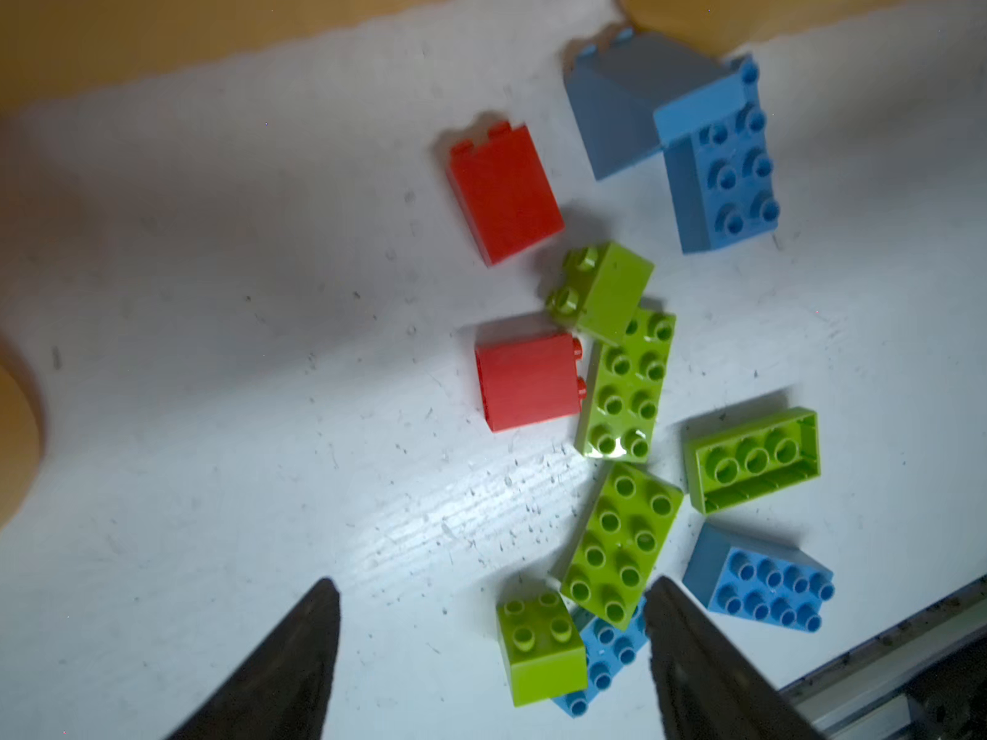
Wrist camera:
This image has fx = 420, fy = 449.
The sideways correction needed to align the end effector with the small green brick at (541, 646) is 2.2 cm right.
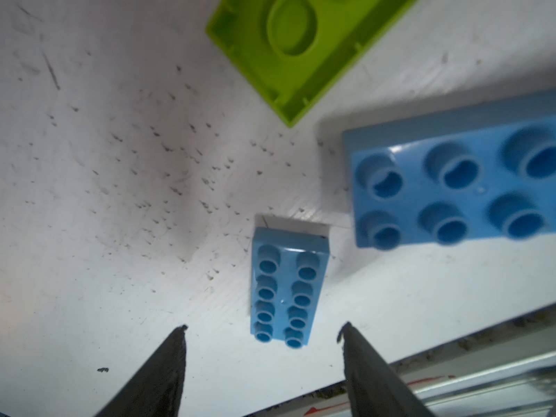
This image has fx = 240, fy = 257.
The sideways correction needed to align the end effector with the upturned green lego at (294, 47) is 0.8 cm right.
